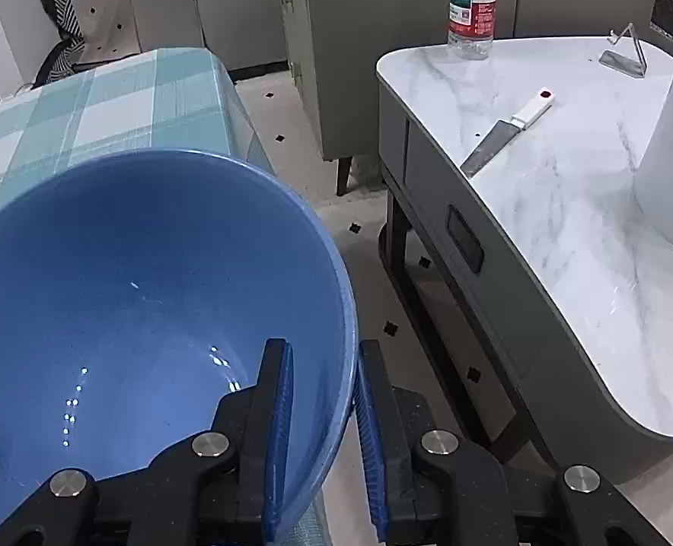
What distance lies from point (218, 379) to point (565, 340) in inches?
10.40

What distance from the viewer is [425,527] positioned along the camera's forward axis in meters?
0.068

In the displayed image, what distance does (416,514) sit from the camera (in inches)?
2.68

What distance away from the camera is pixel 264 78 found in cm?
132.1

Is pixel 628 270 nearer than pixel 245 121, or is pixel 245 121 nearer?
pixel 628 270

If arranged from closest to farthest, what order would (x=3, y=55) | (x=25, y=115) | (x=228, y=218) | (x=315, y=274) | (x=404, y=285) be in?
(x=315, y=274), (x=228, y=218), (x=25, y=115), (x=404, y=285), (x=3, y=55)

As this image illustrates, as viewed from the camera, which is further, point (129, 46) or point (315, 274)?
point (129, 46)

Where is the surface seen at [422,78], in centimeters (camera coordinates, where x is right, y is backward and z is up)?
(11.3, -56.3, 25.1)

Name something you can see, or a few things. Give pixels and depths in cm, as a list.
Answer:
- white marble side table (604,233): 37.4 cm
- knife (503,130): 47.3 cm
- grey cabinet (372,20): 64.5 cm

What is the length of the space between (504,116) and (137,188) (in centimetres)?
44.7

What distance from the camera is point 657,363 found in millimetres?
288

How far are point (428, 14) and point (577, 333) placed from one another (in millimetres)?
566

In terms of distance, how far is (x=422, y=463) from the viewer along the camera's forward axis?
78mm

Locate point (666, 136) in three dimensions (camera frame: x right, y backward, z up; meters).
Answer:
(0.313, -0.345, 0.121)

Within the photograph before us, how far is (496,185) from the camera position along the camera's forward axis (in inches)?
16.58

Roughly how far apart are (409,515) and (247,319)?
129 millimetres

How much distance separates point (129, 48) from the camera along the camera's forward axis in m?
1.598

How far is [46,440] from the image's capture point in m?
0.160
